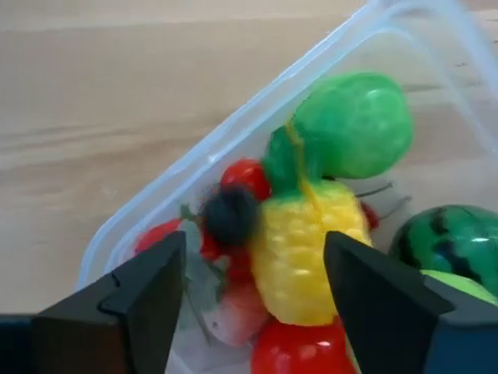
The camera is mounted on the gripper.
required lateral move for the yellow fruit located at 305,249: Right
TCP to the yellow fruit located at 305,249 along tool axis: 8 mm
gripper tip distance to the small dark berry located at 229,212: 21 mm
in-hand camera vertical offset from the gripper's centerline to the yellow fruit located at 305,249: Down by 5 mm
